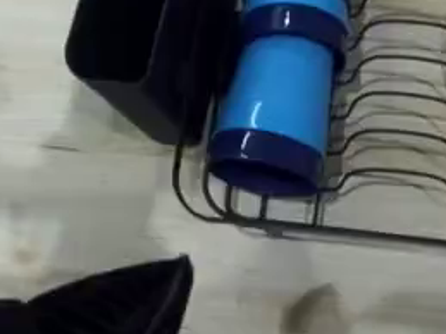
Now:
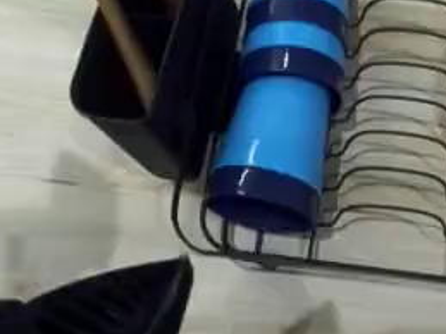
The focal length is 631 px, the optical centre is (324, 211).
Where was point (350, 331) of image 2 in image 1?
[357, 298]
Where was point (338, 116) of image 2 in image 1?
[342, 77]
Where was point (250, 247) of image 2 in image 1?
[254, 212]
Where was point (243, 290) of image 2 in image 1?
[247, 256]
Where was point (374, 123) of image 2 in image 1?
[380, 84]
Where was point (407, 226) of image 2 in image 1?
[414, 190]
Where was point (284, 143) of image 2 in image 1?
[287, 106]
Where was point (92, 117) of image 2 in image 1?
[88, 81]
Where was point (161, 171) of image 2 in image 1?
[160, 135]
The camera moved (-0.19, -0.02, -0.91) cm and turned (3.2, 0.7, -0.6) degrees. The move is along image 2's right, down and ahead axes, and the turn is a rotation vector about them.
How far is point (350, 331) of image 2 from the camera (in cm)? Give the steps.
Match in image 1: (357, 298)
Lens distortion: small
Without the rotation = (357, 298) rotated by (-3.2, -0.7, 0.6) degrees = (348, 334)
Disparity in y = 334 - 331 = 3 px, too small to triangulate
Depth by eye: about 46.1 cm
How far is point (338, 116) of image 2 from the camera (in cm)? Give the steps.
Match in image 1: (342, 77)
Lens distortion: small
Without the rotation = (342, 77) rotated by (-3.2, -0.7, 0.6) degrees = (335, 114)
Disparity in x = 335 - 338 = -3 px, too small to triangulate
Depth by eye: about 50.0 cm
